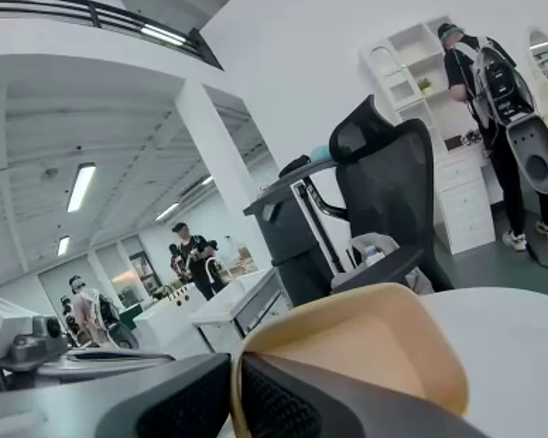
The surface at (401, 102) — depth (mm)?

Approx. 1780 millimetres

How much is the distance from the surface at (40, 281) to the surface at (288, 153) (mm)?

Approx. 6191 millimetres

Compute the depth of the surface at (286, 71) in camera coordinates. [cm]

Approx. 226.4 centimetres

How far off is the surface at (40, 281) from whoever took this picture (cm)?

Approx. 316.9 centimetres

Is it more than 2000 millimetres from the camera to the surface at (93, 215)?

Yes

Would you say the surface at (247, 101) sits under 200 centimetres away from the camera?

No

